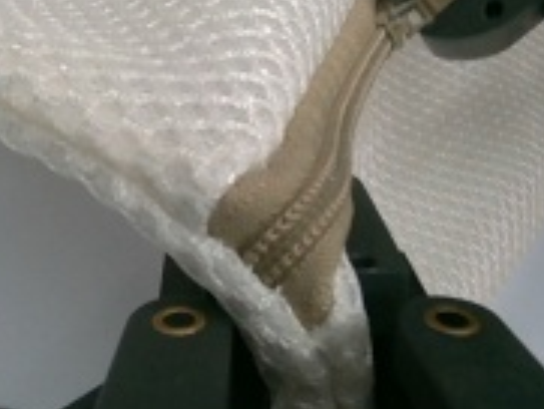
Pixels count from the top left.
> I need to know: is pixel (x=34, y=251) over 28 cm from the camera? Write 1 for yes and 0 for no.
0
